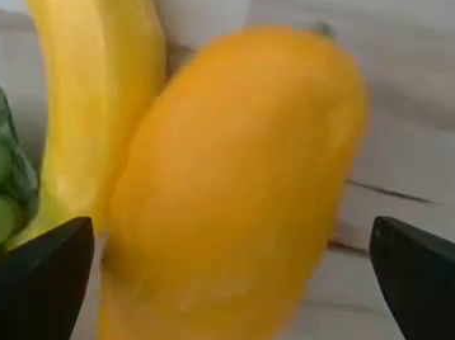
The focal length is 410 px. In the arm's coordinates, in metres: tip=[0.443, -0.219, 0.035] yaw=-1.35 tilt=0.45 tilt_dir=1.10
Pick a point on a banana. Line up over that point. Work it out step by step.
Banana: at (89, 74)
Going straight down, the gripper lands at: (232, 234)
Error right in the picture ≈ -0.047 m
Error up in the picture ≈ 0.044 m
Picture right, in the arm's axes = (cos(yaw), sin(yaw)) = (cos(-1.35), sin(-1.35)) = (0.219, -0.976)
Picture up, in the arm's axes = (-sin(yaw), cos(yaw)) = (0.976, 0.219)
Move = error right × picture right + error up × picture up = -0.047 × (0.219, -0.976) + 0.044 × (0.976, 0.219) = (0.033, 0.056) m
Target = tip + move = (0.443, -0.219) + (0.033, 0.056) = (0.476, -0.163) m
Distance to move = √(0.033² + 0.056²) = 0.065 m
Lined up already (within 0.02 m)? 0.065 ≥ 0.02, so no
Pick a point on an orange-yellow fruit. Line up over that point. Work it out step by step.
Orange-yellow fruit: at (228, 188)
Going straight down, the gripper lands at: (232, 234)
Error right in the picture ≈ 0.001 m
Error up in the picture ≈ 0.013 m
Picture right, in the arm's axes = (cos(yaw), sin(yaw)) = (cos(-1.35), sin(-1.35)) = (0.219, -0.976)
Picture up, in the arm's axes = (-sin(yaw), cos(yaw)) = (0.976, 0.219)
Move = error right × picture right + error up × picture up = 0.001 × (0.219, -0.976) + 0.013 × (0.976, 0.219) = (0.013, 0.002) m
Target = tip + move = (0.443, -0.219) + (0.013, 0.002) = (0.456, -0.217) m
Distance to move = √(0.013² + 0.002²) = 0.013 m
Lined up already (within 0.02 m)? 0.013 < 0.02, so yes
